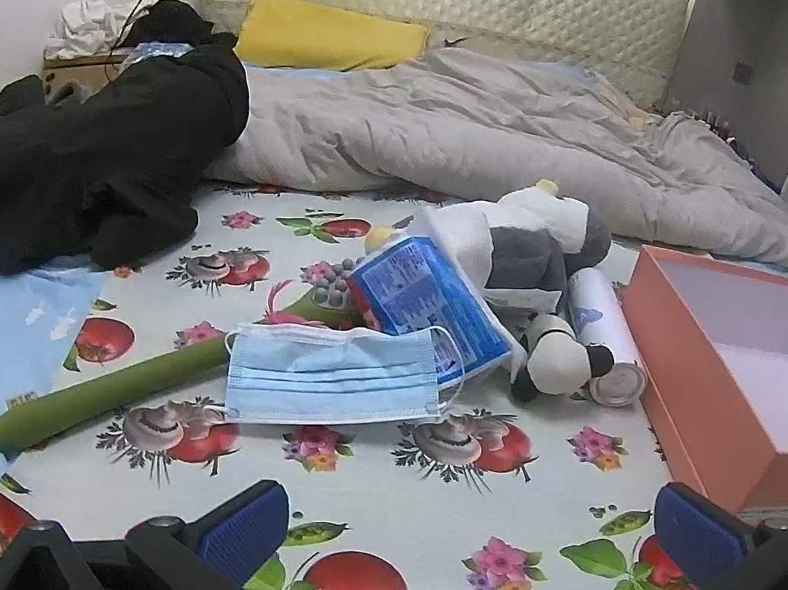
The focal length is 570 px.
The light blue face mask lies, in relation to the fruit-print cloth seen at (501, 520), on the left side of it in the image.
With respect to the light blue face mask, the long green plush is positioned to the left in the frame.
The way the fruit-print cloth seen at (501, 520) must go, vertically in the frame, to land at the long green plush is up.
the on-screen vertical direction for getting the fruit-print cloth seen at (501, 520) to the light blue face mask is up
